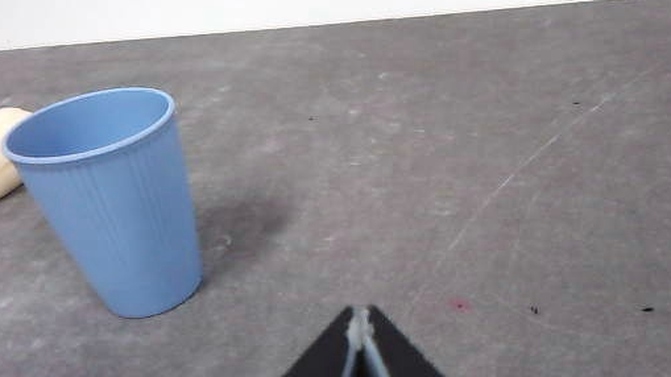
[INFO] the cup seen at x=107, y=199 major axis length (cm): 11.8
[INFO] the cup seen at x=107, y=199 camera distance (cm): 25.1
